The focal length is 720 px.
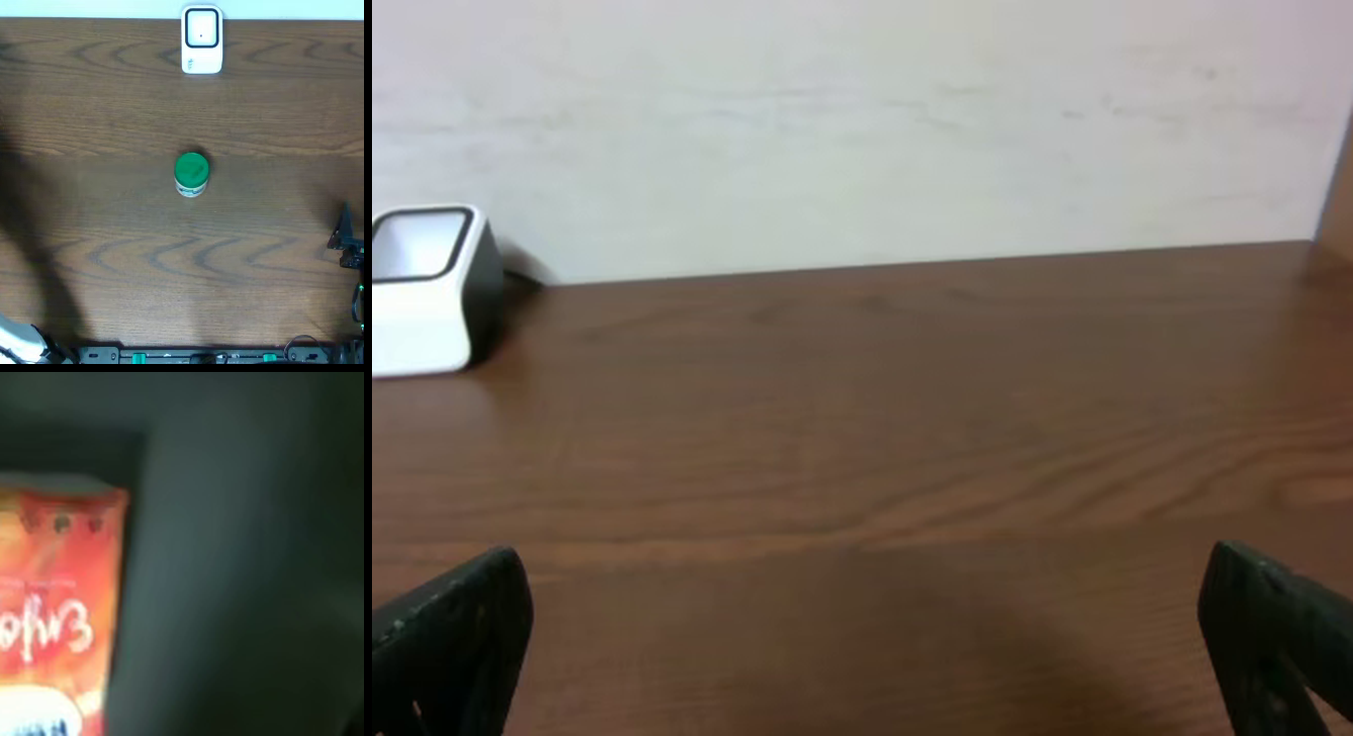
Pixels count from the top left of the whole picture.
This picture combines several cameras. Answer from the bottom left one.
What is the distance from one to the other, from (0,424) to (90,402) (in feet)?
0.080

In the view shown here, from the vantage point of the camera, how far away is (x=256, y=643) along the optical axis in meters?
0.230

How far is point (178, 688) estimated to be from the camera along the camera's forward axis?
224mm

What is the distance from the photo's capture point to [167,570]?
21.2 centimetres

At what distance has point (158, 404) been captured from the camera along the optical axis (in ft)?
0.646

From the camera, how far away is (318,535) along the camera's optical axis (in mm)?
228

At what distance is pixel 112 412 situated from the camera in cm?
19.2

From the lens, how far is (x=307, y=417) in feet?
0.710

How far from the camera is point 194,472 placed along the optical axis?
0.207 metres

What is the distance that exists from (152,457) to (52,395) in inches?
1.31

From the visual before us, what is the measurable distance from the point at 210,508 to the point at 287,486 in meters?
0.024

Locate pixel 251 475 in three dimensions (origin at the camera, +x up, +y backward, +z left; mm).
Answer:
(23, -215, -18)

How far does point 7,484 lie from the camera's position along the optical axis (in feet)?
0.551

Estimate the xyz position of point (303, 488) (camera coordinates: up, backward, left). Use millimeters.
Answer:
(19, -222, -33)

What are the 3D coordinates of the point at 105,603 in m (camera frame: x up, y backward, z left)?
(-0.012, -0.179, 0.019)

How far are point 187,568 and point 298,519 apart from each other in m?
0.036

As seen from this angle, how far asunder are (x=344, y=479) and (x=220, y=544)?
0.041 m
